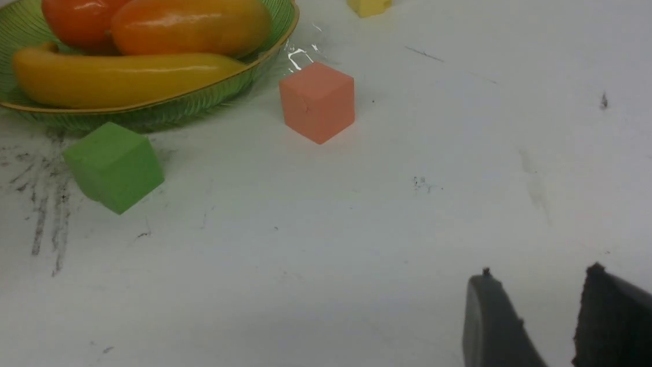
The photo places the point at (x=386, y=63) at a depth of 41.4 centimeters.
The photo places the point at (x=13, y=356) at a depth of 25.3 centimeters.
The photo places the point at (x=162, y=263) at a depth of 28.6 centimeters.
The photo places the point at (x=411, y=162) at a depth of 32.8 centimeters.
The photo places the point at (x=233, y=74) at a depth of 35.0 centimeters.
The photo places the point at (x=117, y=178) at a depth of 30.2 centimeters.
